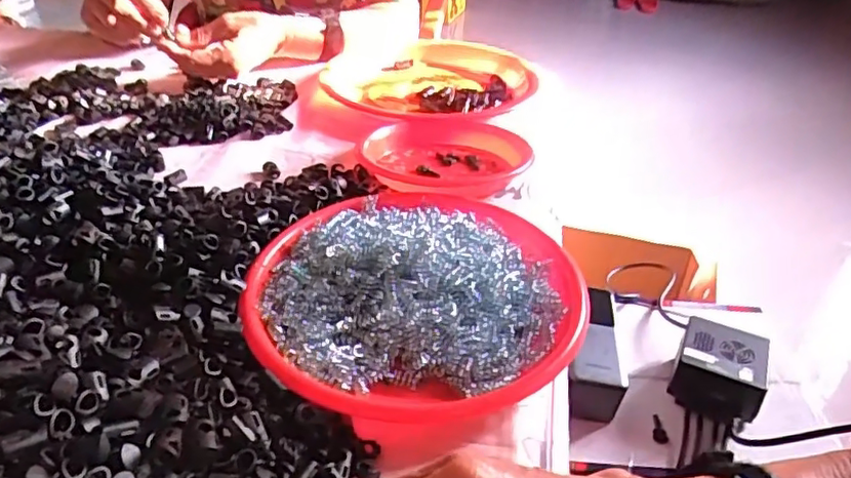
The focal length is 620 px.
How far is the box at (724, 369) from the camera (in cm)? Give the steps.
Edge pixels: (675, 360), (767, 388)
True size ≈ 9.0 cm
Size in the image = √((767 − 675)² + (388 − 360)²) = 96 px
Distance from the camera = focal length × true size / size in the image = 620 × 9.0 / 96 = 58.1 cm
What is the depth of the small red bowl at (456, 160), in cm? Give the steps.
Edge pixels: (358, 147), (532, 165)
True size ≈ 16.9 cm
Size in the image = √((532 − 358)² + (165 − 147)²) = 175 px
Distance from the camera = focal length × true size / size in the image = 620 × 16.9 / 175 = 59.9 cm
